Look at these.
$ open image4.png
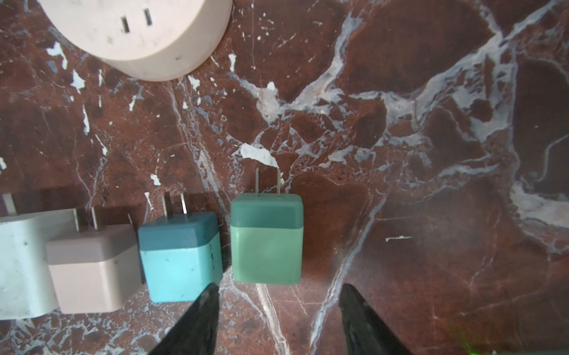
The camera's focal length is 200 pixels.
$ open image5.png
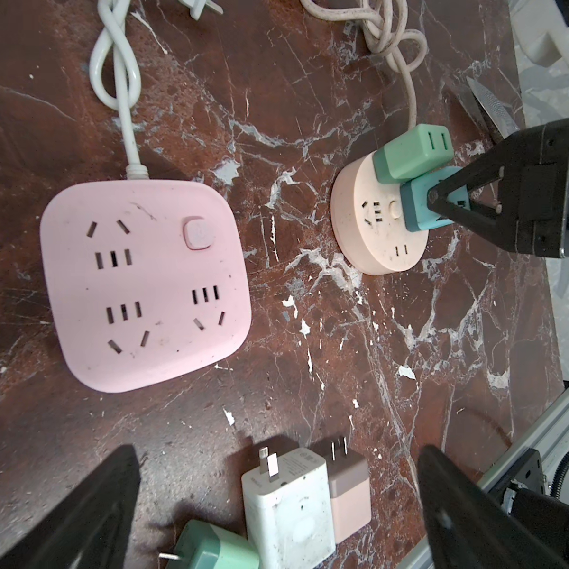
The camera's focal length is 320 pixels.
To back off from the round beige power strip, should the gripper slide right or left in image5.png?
left
